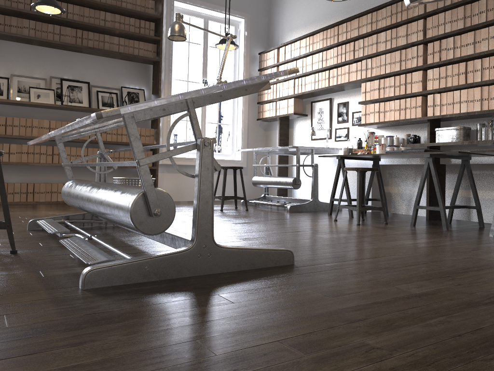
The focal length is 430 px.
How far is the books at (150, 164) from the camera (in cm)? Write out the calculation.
Edges: (150, 150), (150, 167)
Actual size ≈ 23.6 cm
Size in pixels = 167 − 150 = 17 px
Distance from the camera = focal length × actual size ÷ size in pixels = 430 × 23.6 ÷ 17 = 596.9 cm
